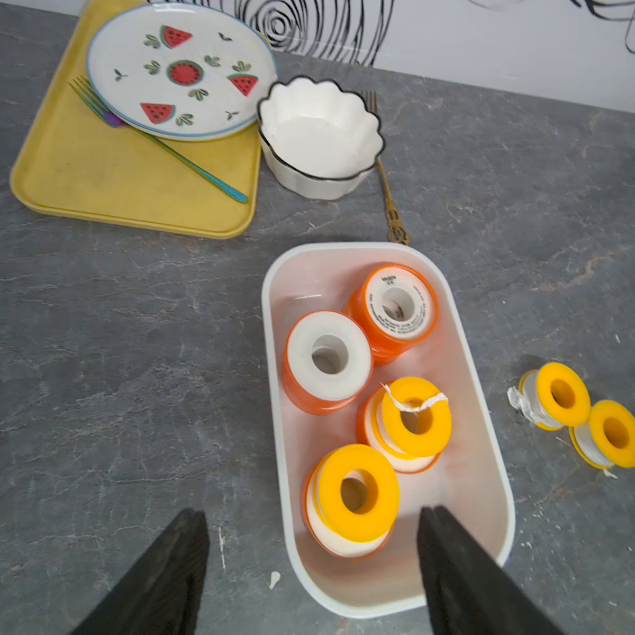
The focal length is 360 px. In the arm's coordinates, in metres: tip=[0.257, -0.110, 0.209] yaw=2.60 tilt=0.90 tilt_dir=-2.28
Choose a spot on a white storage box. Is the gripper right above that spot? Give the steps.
White storage box: pixel (466, 456)
Going straight down, the gripper lands at: (257, 500)
Offset right in the image ≈ 0.163 m
Offset up in the image ≈ 0.030 m
Image right, in the arm's axes = (cos(yaw), sin(yaw)) = (cos(2.60), sin(2.60)) = (-0.857, 0.516)
Image up, in the arm's axes = (-sin(yaw), cos(yaw)) = (-0.516, -0.857)
Move = offset right × image right + offset up × image up = 0.163 × (-0.857, 0.516) + 0.030 × (-0.516, -0.857) = (-0.155, 0.058) m
Goal = tip + move = (0.257, -0.110) + (-0.155, 0.058) = (0.102, -0.052) m
Distance to move = √((-0.155)² + 0.058²) = 0.165 m
Lined up (within 0.02 m)? 0.165 ≥ 0.02, so no
